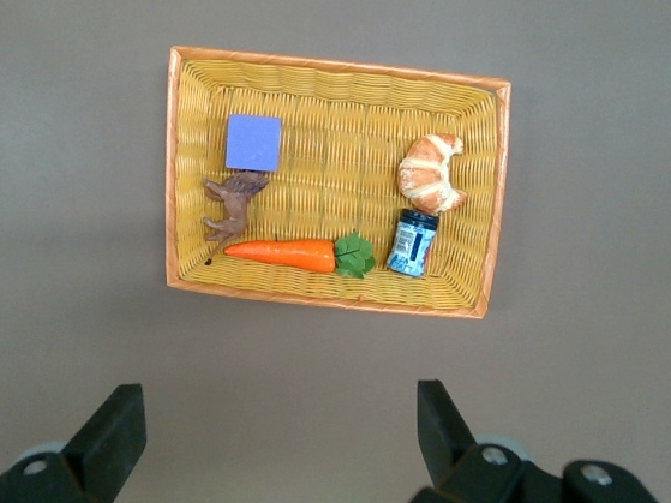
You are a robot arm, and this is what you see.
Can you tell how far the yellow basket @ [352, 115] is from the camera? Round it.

59 cm

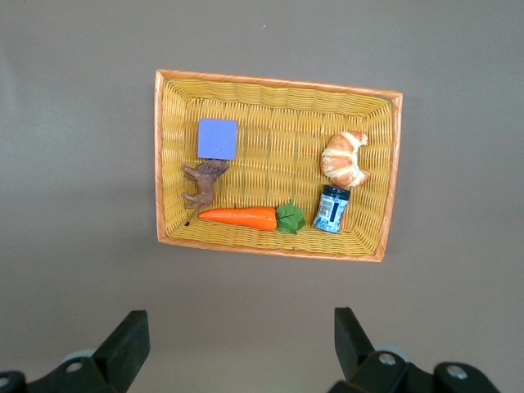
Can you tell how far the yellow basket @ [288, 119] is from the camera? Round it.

56 cm

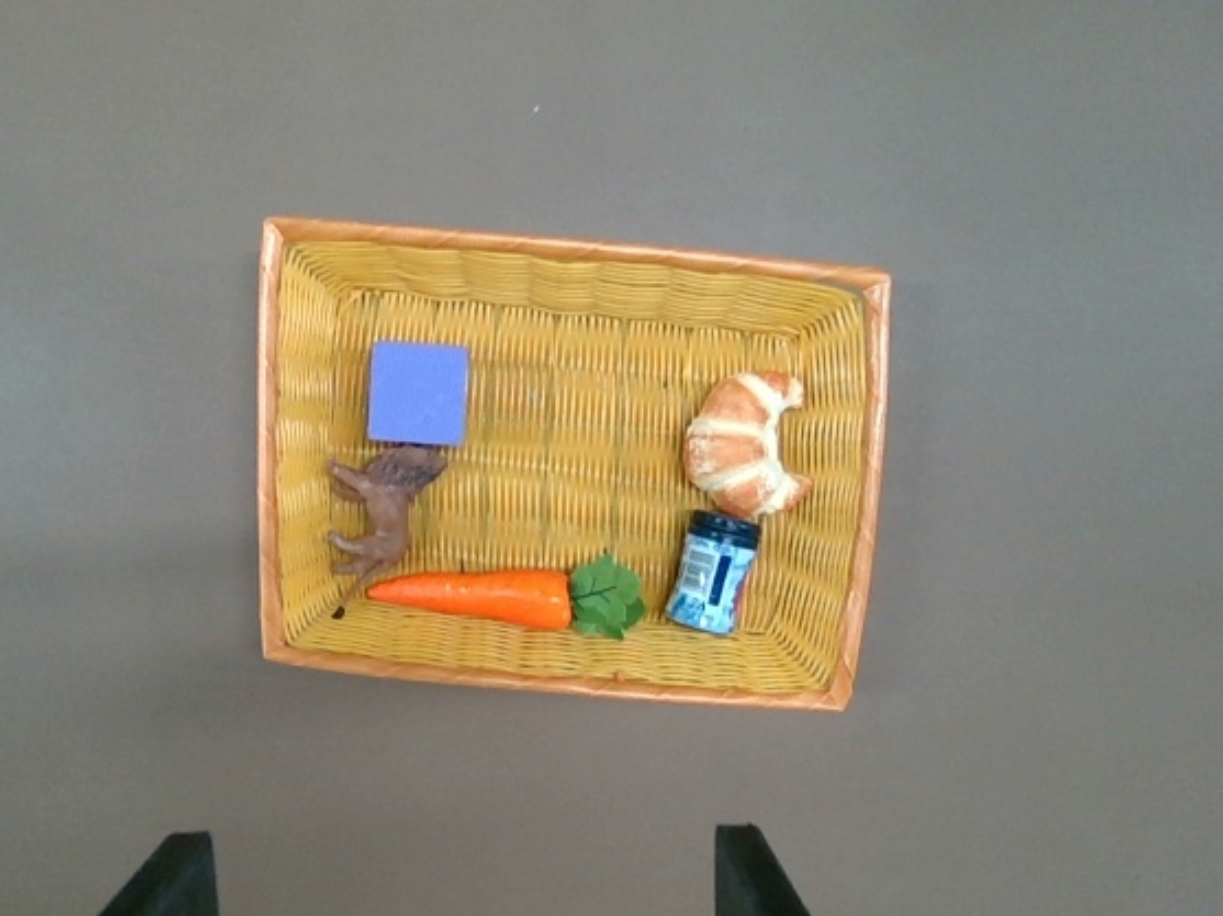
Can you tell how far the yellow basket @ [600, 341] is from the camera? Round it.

59 cm

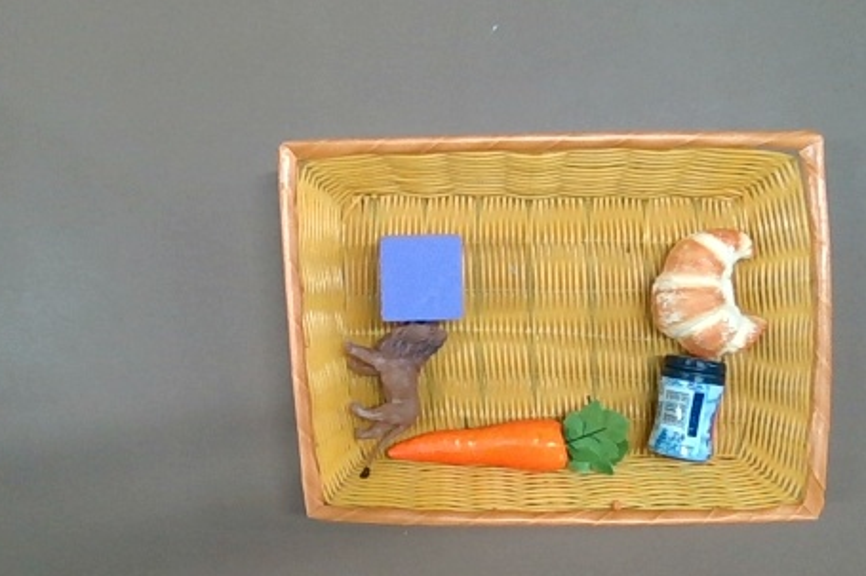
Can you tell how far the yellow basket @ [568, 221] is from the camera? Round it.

59 cm

